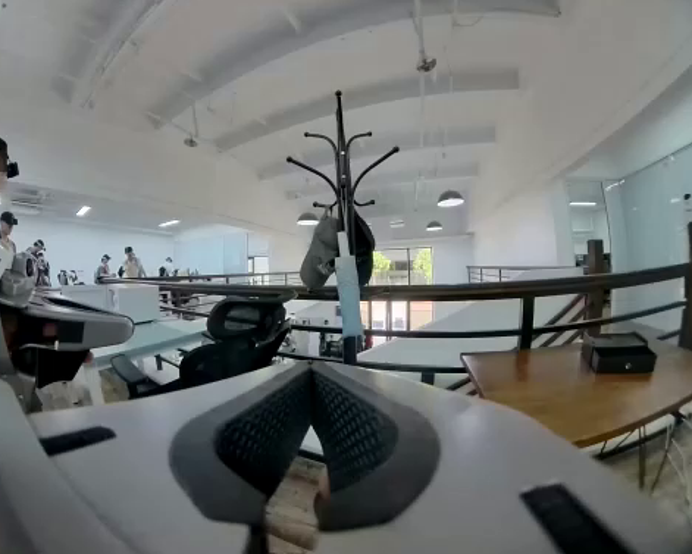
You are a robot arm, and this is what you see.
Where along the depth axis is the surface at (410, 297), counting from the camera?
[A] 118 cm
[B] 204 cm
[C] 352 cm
[A] 118 cm
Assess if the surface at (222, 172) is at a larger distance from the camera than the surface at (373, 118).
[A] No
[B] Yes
[B] Yes
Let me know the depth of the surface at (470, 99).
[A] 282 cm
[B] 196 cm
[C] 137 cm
[A] 282 cm
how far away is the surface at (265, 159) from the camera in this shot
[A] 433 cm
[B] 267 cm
[A] 433 cm
